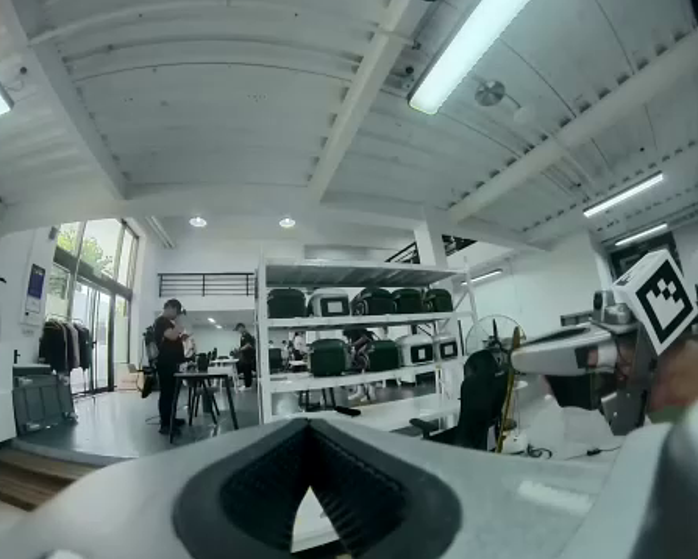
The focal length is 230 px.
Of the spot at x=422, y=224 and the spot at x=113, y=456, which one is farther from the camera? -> the spot at x=422, y=224
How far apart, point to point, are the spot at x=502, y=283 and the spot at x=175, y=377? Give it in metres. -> around 6.33 m
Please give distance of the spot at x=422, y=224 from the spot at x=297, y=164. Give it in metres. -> around 1.66 m
